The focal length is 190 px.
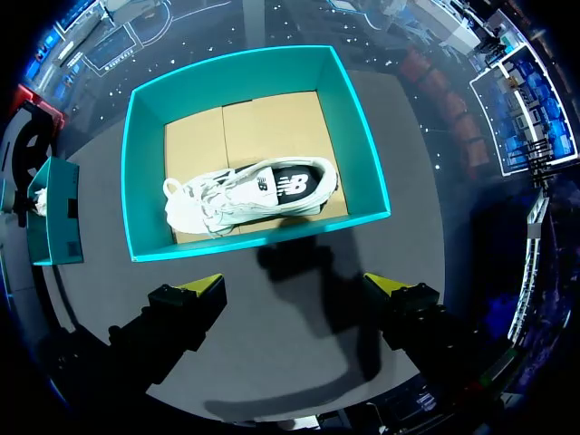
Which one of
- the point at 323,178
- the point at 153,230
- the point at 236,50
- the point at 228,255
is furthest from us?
the point at 236,50

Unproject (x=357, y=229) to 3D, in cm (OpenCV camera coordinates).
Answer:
(12.7, 4.2, 37.2)

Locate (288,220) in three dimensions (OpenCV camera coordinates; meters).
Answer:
(-0.010, 0.021, 0.353)

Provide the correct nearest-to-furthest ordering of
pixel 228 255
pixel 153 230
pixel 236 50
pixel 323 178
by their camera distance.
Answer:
pixel 323 178
pixel 153 230
pixel 228 255
pixel 236 50

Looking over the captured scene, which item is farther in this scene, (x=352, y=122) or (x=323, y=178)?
(x=352, y=122)

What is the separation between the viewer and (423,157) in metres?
0.407

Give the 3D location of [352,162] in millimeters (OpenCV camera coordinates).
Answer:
(96, -76, 300)

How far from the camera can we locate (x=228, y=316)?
1.092ft

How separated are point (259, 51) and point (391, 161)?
1.168 feet

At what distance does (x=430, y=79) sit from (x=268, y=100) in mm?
897

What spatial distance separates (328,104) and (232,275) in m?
0.378

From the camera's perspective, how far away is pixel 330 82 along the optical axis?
0.963 ft

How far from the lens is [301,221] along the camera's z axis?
0.350 metres

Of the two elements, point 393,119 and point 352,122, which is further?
point 393,119

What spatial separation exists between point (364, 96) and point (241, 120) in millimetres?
306

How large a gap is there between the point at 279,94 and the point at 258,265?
0.357 metres

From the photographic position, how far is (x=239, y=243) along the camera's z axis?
21.0 centimetres

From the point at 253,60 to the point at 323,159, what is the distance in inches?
8.51

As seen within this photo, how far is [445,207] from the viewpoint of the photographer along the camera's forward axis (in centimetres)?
97.9

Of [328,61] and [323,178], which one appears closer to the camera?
[323,178]

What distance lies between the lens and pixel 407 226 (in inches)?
15.18

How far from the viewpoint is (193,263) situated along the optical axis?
334mm

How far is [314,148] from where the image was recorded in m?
0.367
